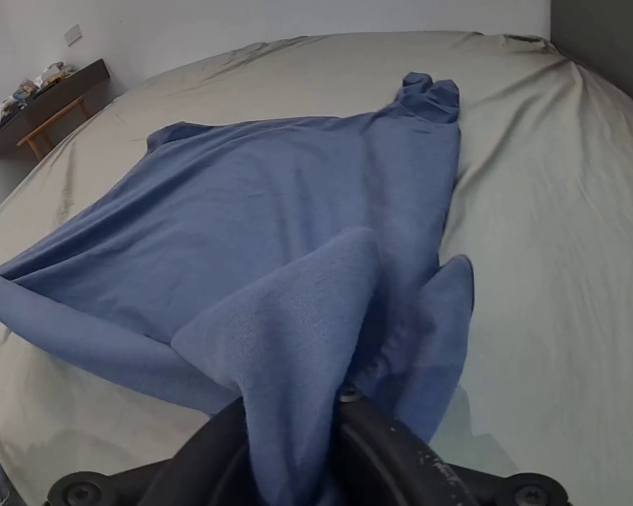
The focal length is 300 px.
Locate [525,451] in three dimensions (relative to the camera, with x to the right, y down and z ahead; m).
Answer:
(0.128, 0.124, 0.128)

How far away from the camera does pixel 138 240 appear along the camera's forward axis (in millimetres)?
286

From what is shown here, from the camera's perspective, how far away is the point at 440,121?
0.361 meters

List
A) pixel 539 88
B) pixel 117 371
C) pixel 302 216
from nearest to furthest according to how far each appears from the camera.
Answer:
pixel 117 371, pixel 302 216, pixel 539 88

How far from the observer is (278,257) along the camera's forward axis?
0.773 ft

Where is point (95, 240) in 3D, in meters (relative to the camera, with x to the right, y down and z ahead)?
(-0.265, -0.014, 0.296)

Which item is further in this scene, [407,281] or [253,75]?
[253,75]

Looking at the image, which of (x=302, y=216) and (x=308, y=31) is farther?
(x=308, y=31)

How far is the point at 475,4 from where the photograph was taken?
78.2cm

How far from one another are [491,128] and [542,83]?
315mm

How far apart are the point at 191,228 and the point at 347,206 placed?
156 millimetres

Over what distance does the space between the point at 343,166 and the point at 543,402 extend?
0.283 metres

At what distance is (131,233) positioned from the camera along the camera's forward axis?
29.3cm

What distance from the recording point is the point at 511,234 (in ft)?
0.775

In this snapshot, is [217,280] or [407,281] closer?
[407,281]

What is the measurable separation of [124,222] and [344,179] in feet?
0.862

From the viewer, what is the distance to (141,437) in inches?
6.74

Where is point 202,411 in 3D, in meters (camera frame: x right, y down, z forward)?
(-0.075, 0.105, 0.171)

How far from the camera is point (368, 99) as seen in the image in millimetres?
469

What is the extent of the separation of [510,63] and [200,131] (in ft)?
2.479

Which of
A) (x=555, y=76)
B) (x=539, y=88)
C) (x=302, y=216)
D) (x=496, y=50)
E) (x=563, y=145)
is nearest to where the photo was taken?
(x=302, y=216)

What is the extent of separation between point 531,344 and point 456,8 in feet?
4.149

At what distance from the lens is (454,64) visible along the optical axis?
1.879ft
